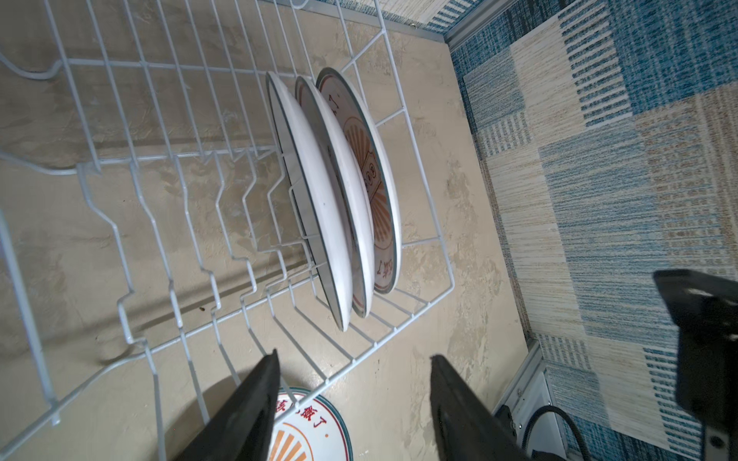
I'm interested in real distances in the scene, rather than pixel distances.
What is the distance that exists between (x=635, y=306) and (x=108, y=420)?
2.585ft

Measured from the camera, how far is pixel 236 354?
262 mm

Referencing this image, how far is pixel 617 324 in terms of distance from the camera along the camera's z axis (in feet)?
1.713

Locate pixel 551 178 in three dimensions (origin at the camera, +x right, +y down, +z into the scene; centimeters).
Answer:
(42.1, -8.9, 54.9)

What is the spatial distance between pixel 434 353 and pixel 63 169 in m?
0.495

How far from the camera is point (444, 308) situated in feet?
1.507

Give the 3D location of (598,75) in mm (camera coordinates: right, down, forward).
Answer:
(437, -245, 460)

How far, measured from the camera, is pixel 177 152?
25.7 centimetres

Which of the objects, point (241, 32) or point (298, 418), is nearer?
point (298, 418)

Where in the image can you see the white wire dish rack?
(448, 275)

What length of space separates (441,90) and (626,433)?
80.0 centimetres

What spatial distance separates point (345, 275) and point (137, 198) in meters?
0.215

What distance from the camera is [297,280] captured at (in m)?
0.310

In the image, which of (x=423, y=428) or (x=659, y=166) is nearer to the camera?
(x=423, y=428)

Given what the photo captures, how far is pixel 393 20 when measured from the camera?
508 mm

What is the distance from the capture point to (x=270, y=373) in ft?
0.261

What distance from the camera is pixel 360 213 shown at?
0.149 m

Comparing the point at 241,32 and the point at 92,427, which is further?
the point at 241,32
